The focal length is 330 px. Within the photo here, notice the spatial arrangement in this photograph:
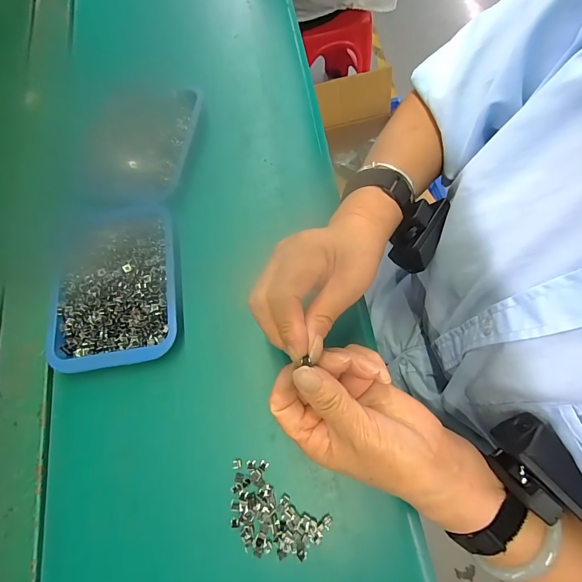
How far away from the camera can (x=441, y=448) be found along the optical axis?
0.696 feet

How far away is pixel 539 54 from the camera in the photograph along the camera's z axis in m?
0.206

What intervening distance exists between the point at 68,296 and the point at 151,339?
0.294 ft

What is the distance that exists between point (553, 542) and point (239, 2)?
650 mm

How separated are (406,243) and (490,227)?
64 mm

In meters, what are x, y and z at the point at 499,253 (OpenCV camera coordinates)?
(0.148, -0.026, 0.235)

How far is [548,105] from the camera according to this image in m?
0.195

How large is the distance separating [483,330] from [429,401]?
15.7 centimetres

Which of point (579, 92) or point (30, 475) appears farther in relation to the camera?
point (30, 475)

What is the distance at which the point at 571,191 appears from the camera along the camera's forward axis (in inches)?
7.38

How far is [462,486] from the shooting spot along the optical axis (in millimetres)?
206

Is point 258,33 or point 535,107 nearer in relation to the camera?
point 535,107

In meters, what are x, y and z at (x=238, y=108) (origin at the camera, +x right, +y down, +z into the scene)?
(-0.063, -0.217, 0.393)

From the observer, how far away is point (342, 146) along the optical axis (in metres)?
1.139

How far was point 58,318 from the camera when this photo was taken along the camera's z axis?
1.002ft

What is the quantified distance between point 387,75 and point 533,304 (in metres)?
1.039

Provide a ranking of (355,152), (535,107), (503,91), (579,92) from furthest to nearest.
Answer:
(355,152)
(503,91)
(535,107)
(579,92)

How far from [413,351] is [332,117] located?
90.0 cm

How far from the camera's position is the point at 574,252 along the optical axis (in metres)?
0.185

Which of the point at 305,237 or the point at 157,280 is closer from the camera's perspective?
the point at 305,237

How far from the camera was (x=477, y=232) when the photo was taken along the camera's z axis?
0.254 m

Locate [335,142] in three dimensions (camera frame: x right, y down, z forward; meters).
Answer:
(0.148, -0.500, 1.112)

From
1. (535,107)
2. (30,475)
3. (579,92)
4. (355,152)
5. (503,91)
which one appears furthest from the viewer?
(355,152)
